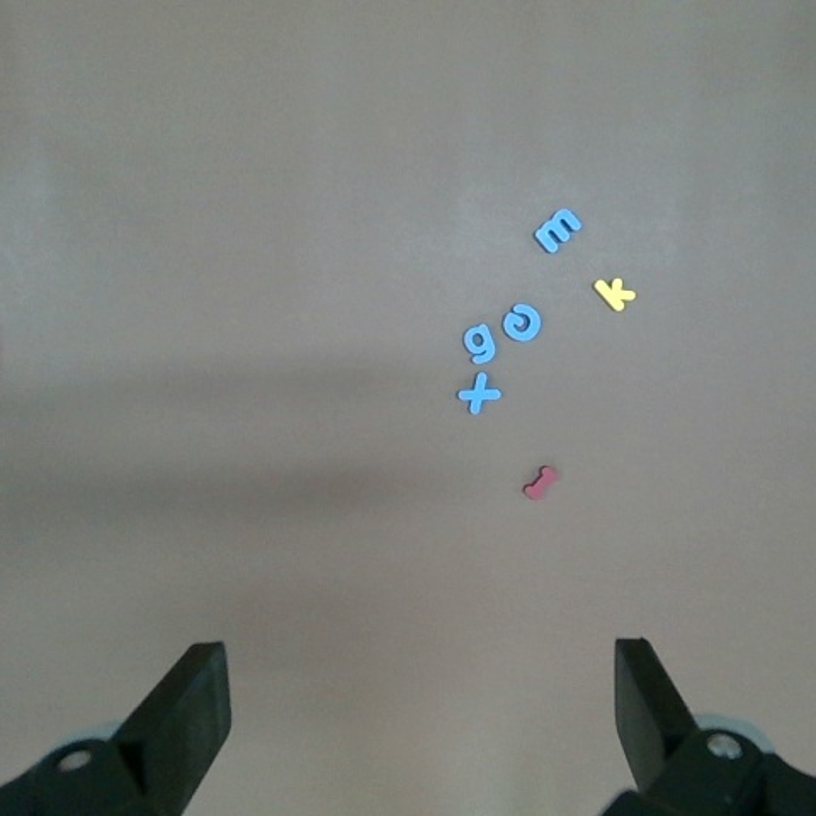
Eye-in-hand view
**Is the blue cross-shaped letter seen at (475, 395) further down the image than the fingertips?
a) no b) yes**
a

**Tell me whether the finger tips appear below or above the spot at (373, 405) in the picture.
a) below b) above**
a

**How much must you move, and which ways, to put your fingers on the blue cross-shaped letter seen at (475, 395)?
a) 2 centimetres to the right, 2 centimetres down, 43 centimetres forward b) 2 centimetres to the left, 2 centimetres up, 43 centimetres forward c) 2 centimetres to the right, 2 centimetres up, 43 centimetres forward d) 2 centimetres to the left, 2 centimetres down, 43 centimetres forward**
c

